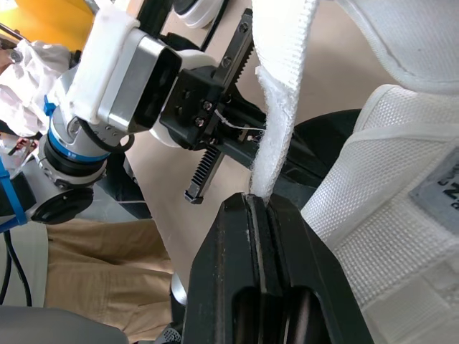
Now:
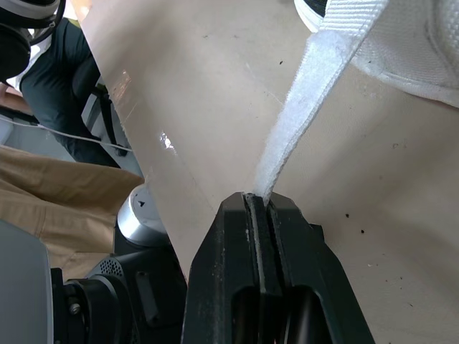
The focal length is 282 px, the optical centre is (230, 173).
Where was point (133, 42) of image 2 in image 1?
[157, 172]
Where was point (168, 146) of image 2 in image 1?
hidden
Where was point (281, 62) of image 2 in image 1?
hidden
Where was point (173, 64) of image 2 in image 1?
hidden
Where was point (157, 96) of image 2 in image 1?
[180, 230]
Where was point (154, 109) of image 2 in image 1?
[179, 242]
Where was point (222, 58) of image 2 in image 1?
hidden
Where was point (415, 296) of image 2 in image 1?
out of view
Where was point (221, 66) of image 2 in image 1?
hidden
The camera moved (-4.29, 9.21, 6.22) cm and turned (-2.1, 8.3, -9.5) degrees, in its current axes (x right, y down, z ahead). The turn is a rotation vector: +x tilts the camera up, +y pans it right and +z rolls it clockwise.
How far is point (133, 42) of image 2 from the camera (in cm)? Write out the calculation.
Same point in image 1: (157, 172)
Lens distortion: small
Without the rotation = (157, 172) rotated by (2.1, -8.3, 9.5) degrees = (114, 145)
Shift in y = 145 − 42 = 103 px
Pixels from centre = 145 − 173 = -28 px
Depth = (focal length × move down − pixels from centre × move ahead) / shift = (282 × 9.21 − (-28) × 6.22) / 103 = (2597.22 − (-174.16)) / 103 = 2771.38 / 103 = 26.9 cm
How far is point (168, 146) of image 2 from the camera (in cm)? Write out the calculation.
Same point in image 1: hidden, so can't triangulate
Depth ≈ 18.2 cm
